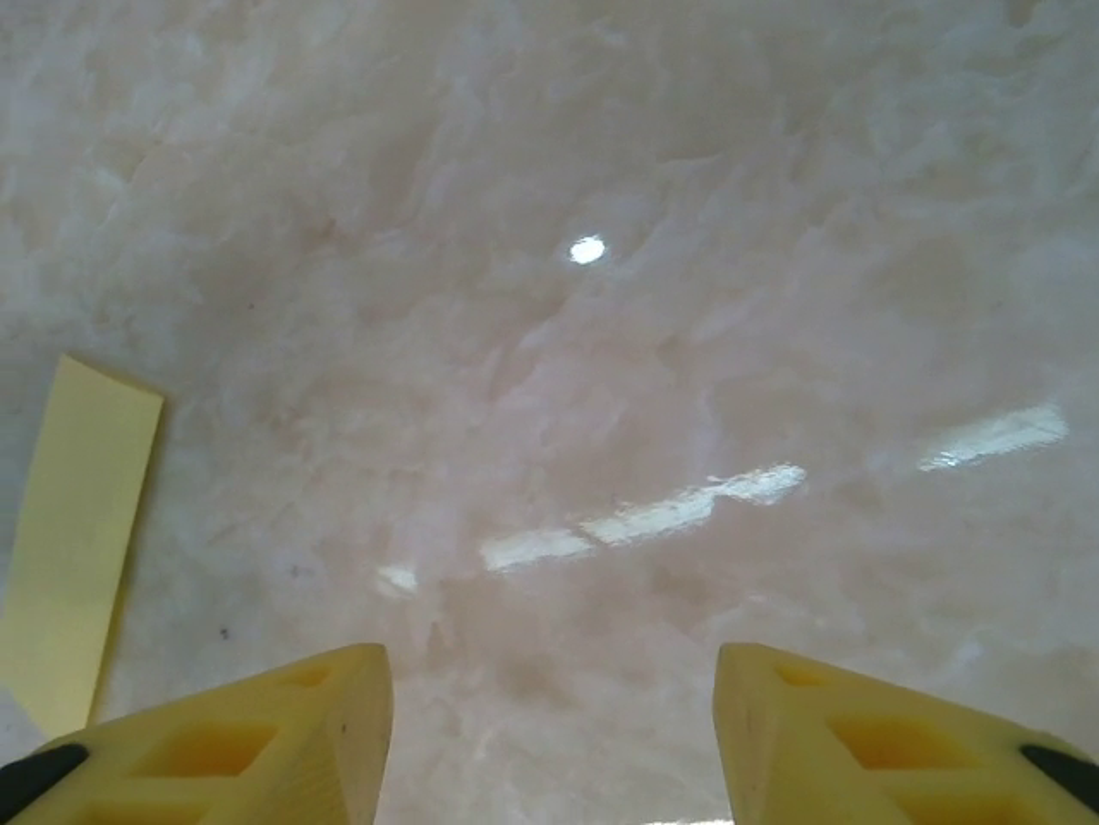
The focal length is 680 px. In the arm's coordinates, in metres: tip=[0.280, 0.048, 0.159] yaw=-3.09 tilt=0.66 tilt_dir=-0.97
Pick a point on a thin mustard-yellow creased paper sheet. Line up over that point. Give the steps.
Thin mustard-yellow creased paper sheet: at (86, 480)
Going straight down, the gripper lands at: (717, 560)
Offset right in the image ~ -0.328 m
Offset up in the image ~ 0.031 m
Image right, in the arm's axes = (cos(yaw), sin(yaw)) = (cos(-3.09), sin(-3.09)) = (-0.999, -0.052)
Image up, in the arm's axes = (-sin(yaw), cos(yaw)) = (0.052, -0.999)
Move = offset right * image right + offset up * image up = -0.328 * (-0.999, -0.052) + 0.031 * (0.052, -0.999) = (0.329, -0.014) m
New position = tip + move = (0.280, 0.048) + (0.329, -0.014) = (0.609, 0.034) m
Length of the move = sqrt(0.329**2 + (-0.014)**2) = 0.329 m
Lined up already (within 0.02 m)? 0.329 >= 0.02, so no
